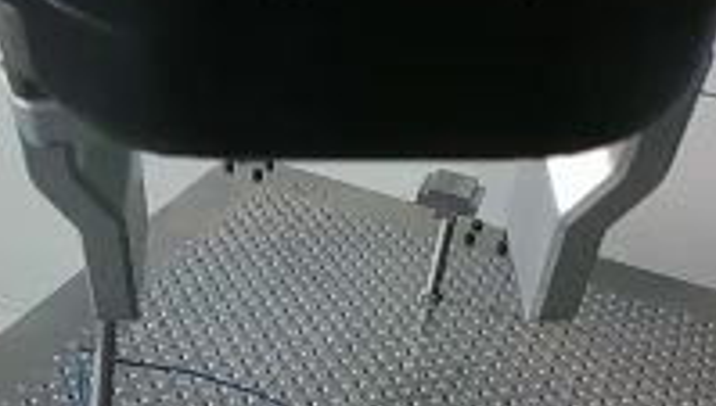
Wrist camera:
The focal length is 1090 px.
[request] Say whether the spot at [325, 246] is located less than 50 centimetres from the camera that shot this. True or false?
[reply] false
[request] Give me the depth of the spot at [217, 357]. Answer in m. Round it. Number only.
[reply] 0.77
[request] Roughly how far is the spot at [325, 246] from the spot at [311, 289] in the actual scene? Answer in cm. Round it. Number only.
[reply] 7
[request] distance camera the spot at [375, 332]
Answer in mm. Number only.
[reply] 835
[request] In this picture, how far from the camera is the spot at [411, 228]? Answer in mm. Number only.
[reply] 1000
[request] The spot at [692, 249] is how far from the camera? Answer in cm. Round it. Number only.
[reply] 144
